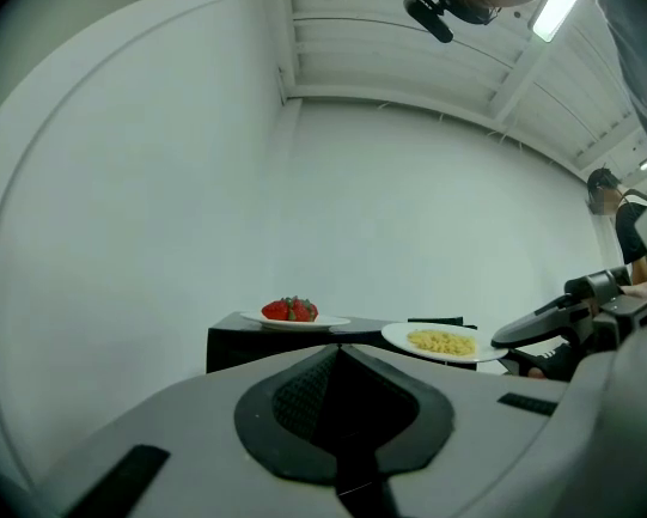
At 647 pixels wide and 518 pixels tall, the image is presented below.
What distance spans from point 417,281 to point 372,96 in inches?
61.72

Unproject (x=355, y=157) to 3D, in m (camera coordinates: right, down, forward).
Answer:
(0.221, -0.726, 1.171)

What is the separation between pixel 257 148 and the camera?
3.311 feet

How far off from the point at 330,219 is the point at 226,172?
0.61m

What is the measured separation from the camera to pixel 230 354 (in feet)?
0.55

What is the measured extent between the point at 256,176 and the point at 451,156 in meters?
1.52

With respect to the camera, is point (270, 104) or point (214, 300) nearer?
point (214, 300)

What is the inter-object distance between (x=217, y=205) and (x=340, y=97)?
4.864 feet

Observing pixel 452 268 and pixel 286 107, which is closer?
pixel 452 268

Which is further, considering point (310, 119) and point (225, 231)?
point (310, 119)

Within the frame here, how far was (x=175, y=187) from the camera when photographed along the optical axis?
19.35 inches

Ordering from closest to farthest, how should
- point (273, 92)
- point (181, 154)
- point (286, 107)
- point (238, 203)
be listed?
1. point (181, 154)
2. point (238, 203)
3. point (273, 92)
4. point (286, 107)

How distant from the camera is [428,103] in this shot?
1.13 metres

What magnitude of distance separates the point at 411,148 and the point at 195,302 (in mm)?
1656

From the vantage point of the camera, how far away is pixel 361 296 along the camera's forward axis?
0.96m

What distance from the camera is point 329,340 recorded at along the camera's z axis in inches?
7.93

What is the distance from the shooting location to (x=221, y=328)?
0.17 m

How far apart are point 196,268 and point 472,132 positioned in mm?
2457

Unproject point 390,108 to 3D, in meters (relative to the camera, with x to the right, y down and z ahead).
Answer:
(0.593, -1.396, 1.307)

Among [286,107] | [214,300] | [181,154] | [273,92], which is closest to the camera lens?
[181,154]

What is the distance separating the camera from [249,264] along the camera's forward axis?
95.3 cm

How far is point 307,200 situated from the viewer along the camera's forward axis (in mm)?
1096

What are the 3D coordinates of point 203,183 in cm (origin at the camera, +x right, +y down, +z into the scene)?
(-47.5, -29.3, 62.2)
